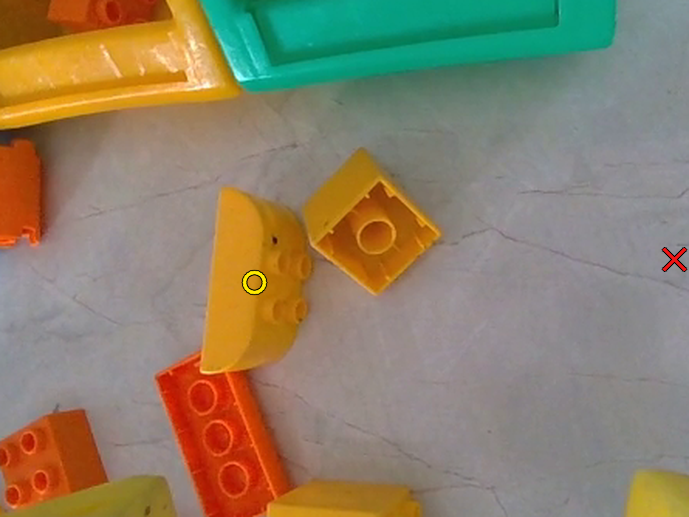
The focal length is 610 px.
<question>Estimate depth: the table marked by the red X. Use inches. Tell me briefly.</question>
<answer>Depth: 7.4 in.</answer>
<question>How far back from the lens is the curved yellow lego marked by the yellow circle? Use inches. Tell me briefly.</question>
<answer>Around 7.8 in.</answer>
